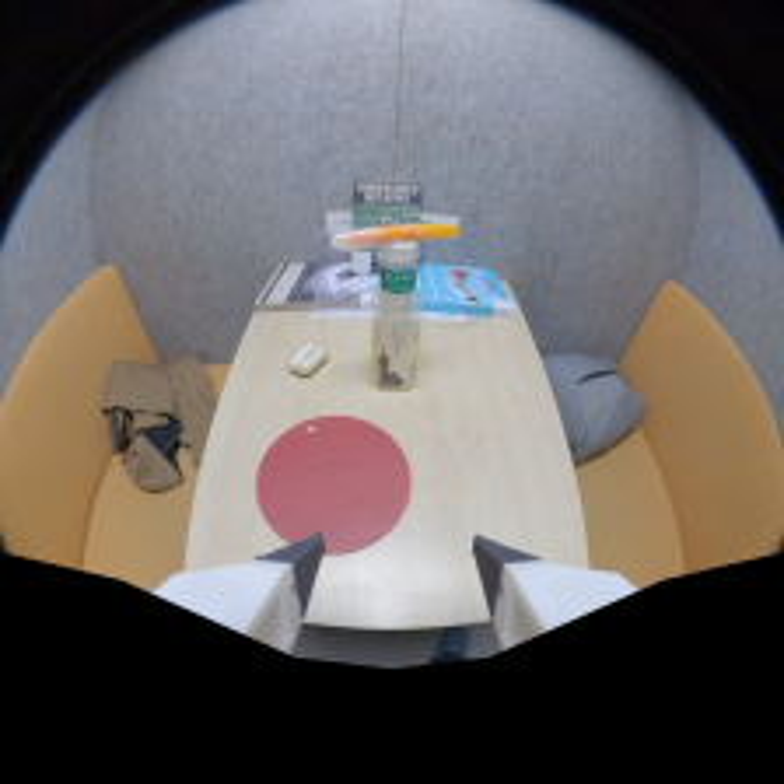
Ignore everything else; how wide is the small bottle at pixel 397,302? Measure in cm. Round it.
Approx. 5cm.

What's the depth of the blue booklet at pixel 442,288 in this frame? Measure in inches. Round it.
Approx. 23in.

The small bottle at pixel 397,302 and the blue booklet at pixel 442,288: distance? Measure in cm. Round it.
Approx. 31cm.

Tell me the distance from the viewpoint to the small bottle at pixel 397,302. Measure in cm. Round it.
Approx. 33cm.

